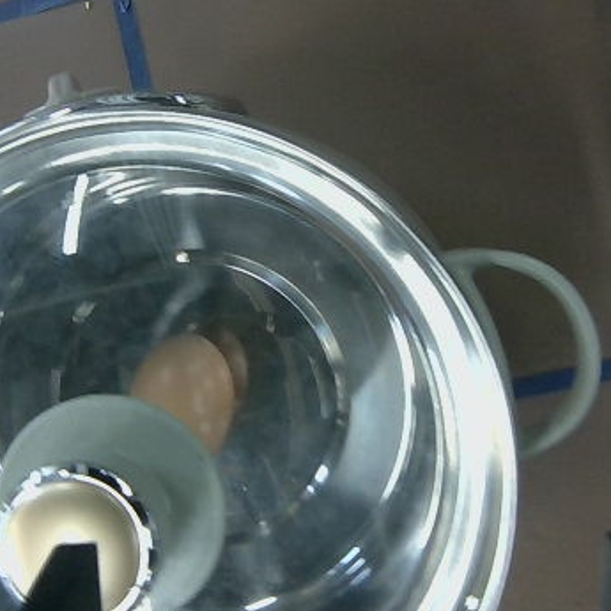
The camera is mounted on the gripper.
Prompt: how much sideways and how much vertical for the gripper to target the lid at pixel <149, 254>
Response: Left by 7 centimeters, up by 4 centimeters

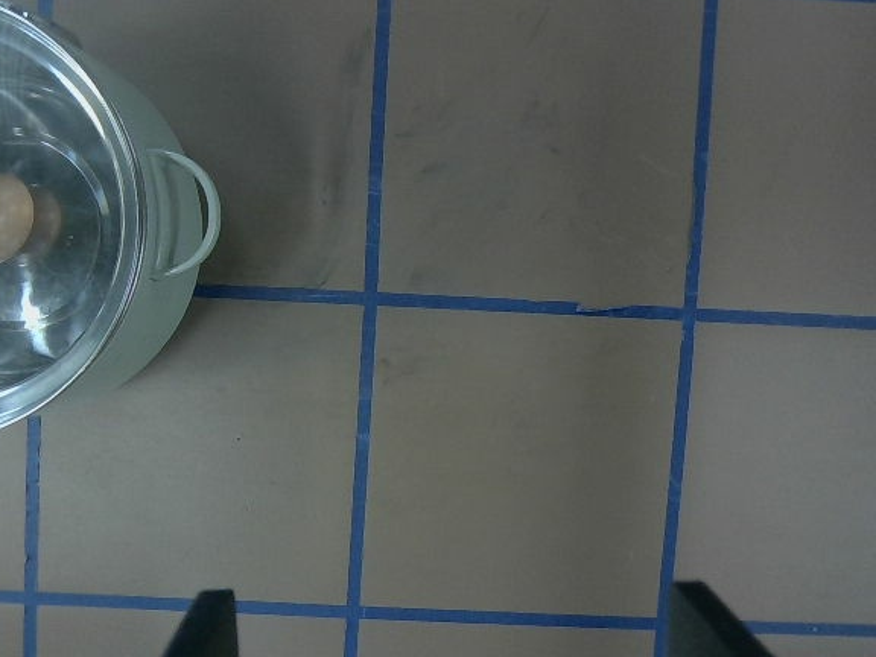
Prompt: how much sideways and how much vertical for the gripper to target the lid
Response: Left by 25 centimeters, up by 11 centimeters

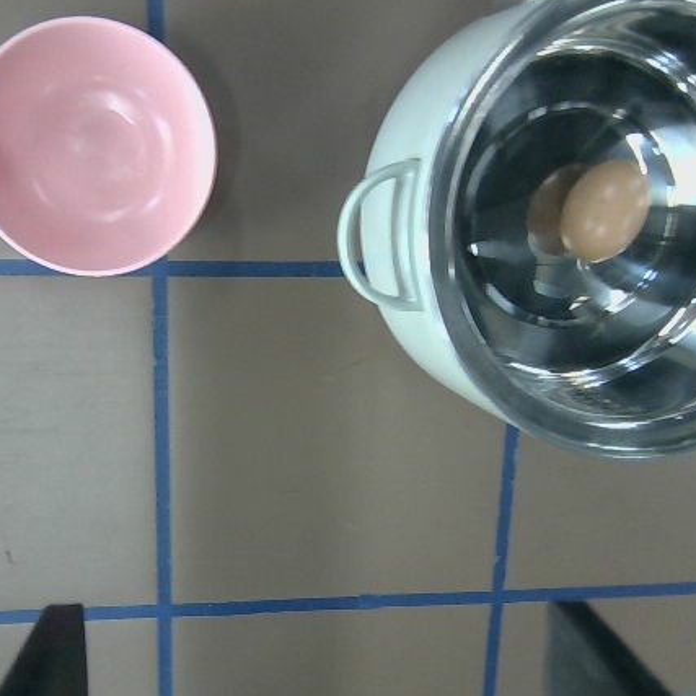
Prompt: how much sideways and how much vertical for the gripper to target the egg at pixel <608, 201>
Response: Right by 18 centimeters, up by 11 centimeters

